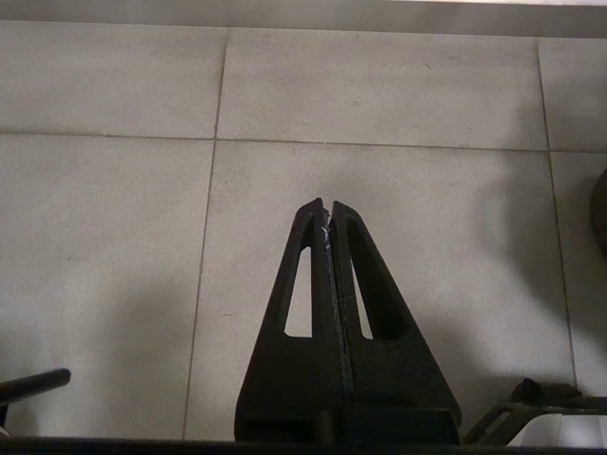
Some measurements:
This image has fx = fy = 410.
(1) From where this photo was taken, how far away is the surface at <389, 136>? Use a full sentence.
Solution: Measured from the camera, the surface at <389, 136> is 0.739 meters away.
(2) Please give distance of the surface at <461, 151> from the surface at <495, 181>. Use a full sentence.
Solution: The surface at <461, 151> and the surface at <495, 181> are 0.075 meters apart.
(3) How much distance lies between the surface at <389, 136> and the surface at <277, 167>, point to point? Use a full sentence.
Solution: The Euclidean distance from the surface at <389, 136> to the surface at <277, 167> measures 0.204 meters.
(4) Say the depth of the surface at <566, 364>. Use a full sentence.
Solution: The z-distance from the camera to the surface at <566, 364> is 0.648 meters.
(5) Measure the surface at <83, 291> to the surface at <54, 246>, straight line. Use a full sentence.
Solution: From the surface at <83, 291> to the surface at <54, 246> it is 0.097 meters.
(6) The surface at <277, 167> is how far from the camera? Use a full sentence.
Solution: Relative to the camera, the surface at <277, 167> sits at a depth of 0.725 meters.
